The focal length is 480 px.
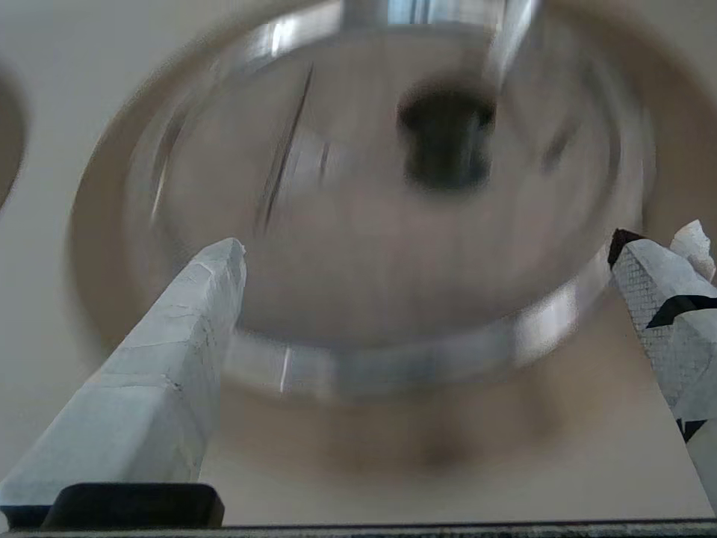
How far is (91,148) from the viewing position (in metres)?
0.28

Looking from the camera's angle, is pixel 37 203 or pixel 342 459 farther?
pixel 37 203

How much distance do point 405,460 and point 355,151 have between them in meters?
0.14

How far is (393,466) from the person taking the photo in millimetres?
157

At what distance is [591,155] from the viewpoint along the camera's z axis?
0.679ft

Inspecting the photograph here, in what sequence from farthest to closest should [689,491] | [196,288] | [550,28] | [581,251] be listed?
[550,28]
[581,251]
[689,491]
[196,288]

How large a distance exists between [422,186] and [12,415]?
0.626ft

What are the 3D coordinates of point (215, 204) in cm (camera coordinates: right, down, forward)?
(-6.8, -3.1, 23.5)

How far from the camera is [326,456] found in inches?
6.43

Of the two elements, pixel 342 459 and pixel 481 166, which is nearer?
pixel 342 459

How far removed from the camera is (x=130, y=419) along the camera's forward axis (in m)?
0.07

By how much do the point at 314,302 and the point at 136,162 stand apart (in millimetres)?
134

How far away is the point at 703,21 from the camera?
0.803 ft

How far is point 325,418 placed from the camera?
0.17 meters

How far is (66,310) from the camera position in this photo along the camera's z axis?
0.720 feet

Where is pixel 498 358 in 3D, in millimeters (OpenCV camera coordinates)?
(50, 32, 169)

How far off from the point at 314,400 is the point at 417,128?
120mm

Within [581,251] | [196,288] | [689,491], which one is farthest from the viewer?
[581,251]

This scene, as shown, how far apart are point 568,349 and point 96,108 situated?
0.30 m

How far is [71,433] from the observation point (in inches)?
2.76

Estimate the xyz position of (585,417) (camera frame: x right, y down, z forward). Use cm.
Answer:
(7.4, 4.9, 15.3)

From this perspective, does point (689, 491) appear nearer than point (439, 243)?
Yes

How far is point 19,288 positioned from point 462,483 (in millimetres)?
215
